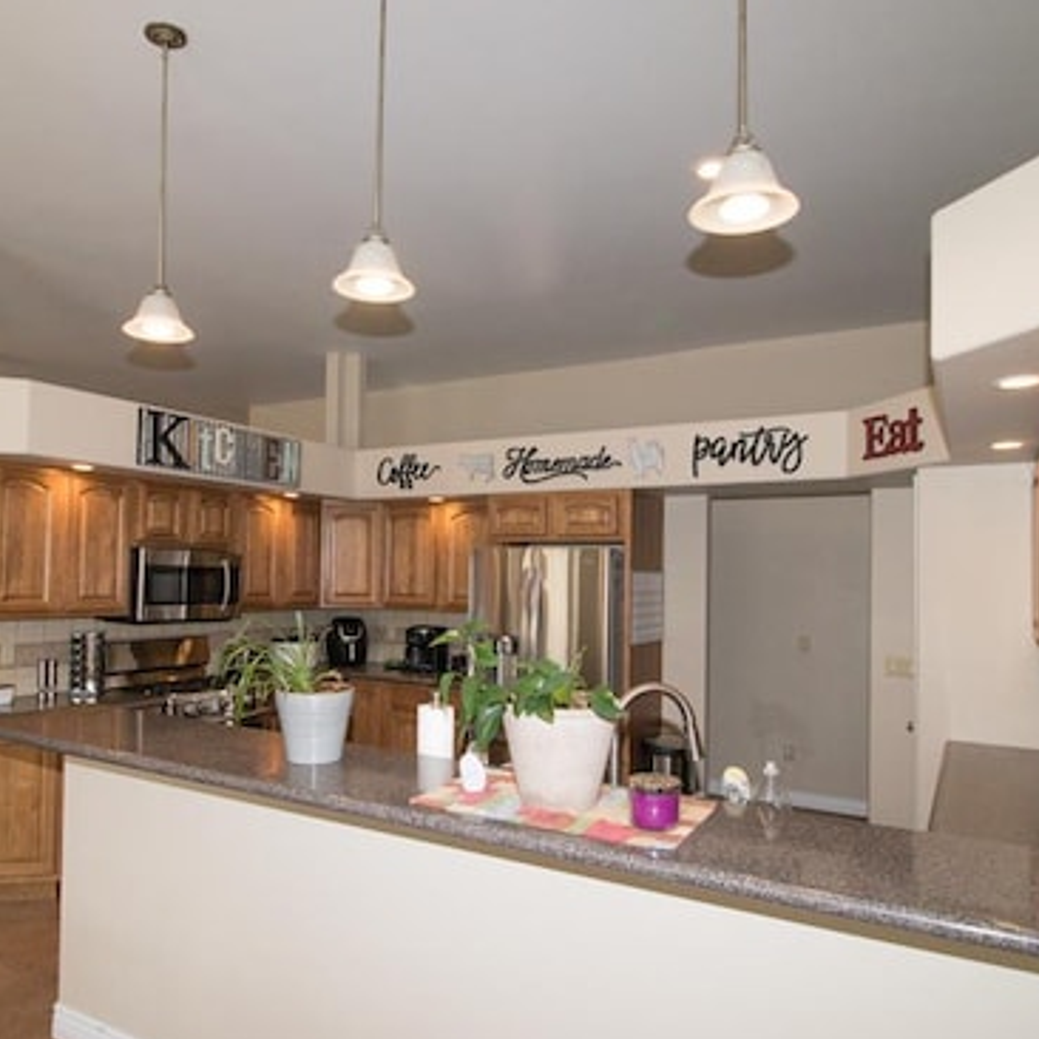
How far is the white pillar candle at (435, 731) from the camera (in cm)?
215.4
